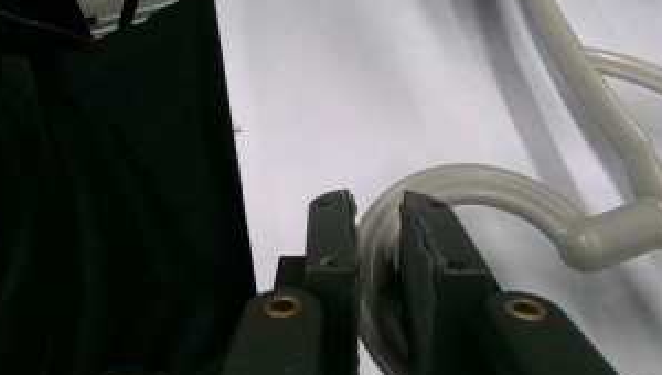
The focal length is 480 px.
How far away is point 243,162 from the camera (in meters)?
0.184

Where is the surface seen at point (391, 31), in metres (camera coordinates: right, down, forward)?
(0.026, -0.067, 0.207)

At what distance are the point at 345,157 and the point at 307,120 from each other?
23 mm

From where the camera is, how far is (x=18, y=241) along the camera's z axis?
21.6 centimetres

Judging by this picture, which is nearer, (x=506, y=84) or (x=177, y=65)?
(x=506, y=84)

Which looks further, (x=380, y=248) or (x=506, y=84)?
(x=506, y=84)

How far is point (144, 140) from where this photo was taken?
25.1 cm

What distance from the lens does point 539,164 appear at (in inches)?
6.69

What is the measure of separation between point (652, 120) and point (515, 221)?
0.217 ft

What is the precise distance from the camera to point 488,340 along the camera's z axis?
62 mm

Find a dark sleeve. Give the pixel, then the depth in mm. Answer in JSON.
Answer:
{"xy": [27, 204], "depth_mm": 225}

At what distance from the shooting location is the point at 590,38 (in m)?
0.194

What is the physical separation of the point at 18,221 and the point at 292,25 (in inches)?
6.11

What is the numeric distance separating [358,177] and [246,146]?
0.152ft

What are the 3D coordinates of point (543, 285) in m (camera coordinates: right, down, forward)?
(0.067, 0.031, 0.149)

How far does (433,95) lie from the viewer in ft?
0.620

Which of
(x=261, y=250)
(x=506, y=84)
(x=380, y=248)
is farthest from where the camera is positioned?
(x=506, y=84)

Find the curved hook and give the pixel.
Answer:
[524, 204]

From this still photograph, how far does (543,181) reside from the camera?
6.57 inches
